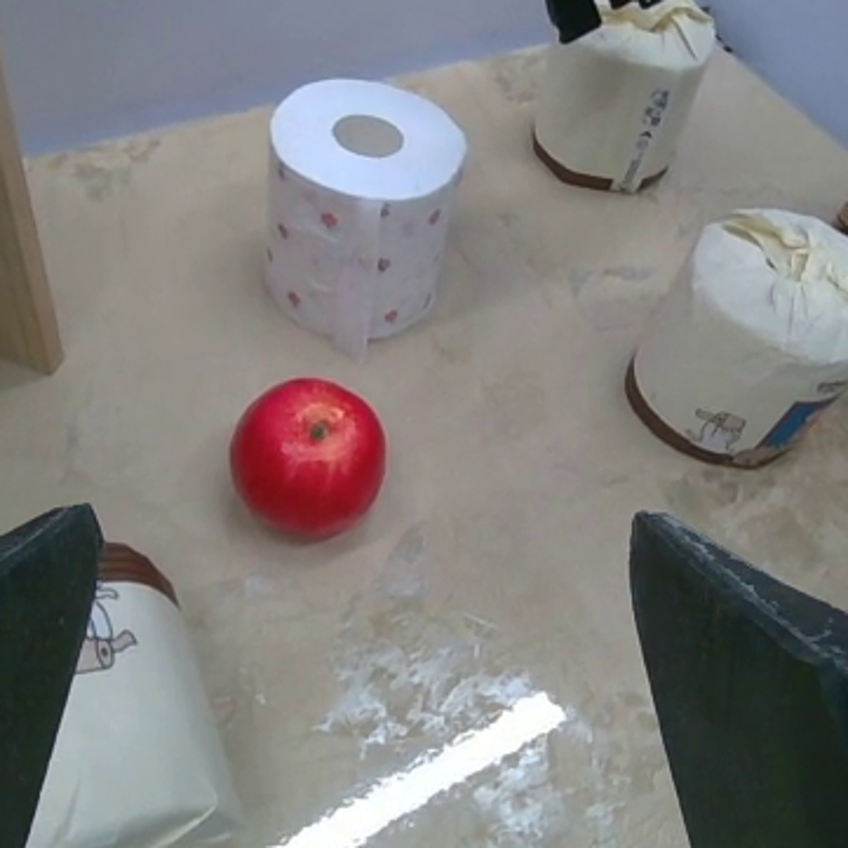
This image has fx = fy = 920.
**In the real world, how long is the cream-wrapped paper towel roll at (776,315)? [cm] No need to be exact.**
15

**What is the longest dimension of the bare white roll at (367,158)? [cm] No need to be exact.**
15

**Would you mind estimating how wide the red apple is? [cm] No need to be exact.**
7

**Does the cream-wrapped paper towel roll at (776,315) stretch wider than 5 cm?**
yep

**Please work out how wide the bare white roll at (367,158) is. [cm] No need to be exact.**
10

